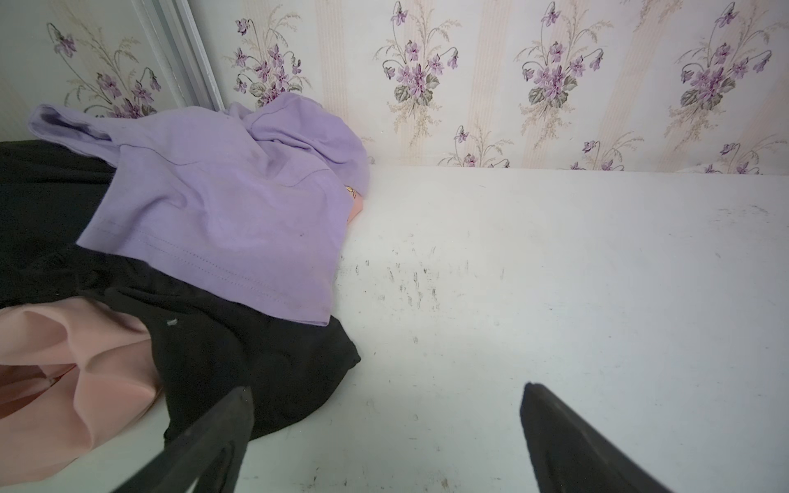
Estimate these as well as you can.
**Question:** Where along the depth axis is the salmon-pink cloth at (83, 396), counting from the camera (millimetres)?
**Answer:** 163 mm

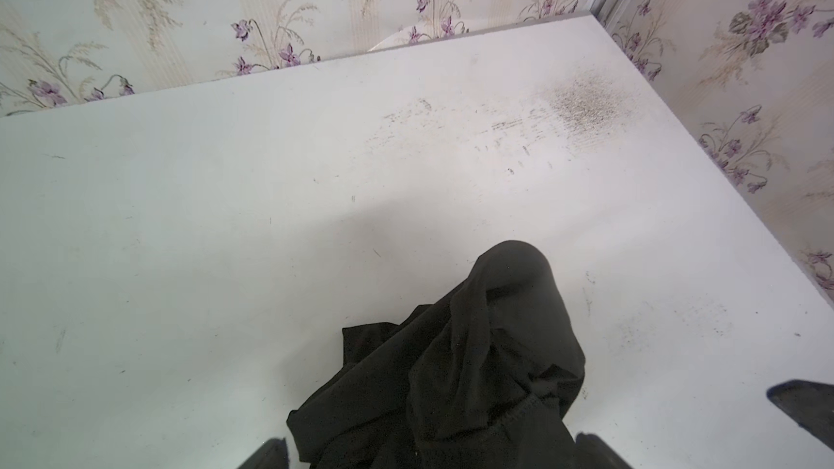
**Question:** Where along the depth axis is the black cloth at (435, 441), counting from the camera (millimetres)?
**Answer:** 142 mm

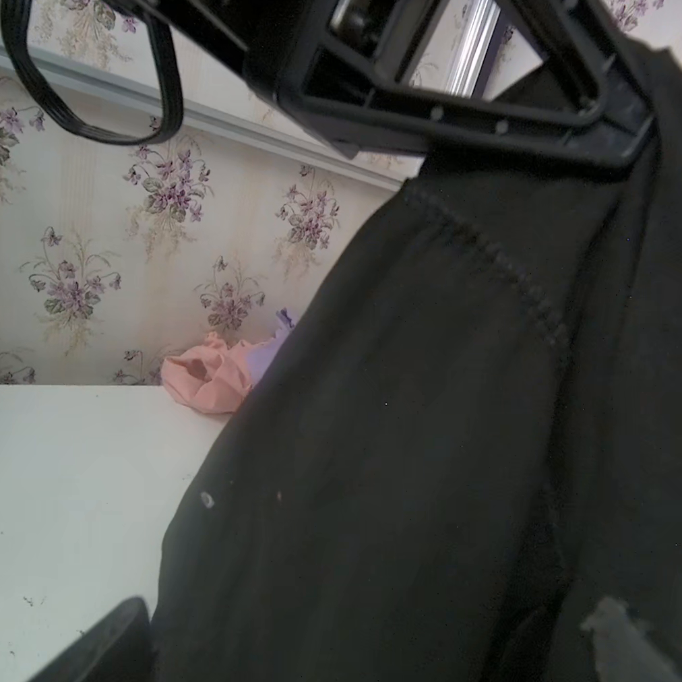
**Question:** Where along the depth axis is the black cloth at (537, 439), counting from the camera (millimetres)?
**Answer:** 99 mm

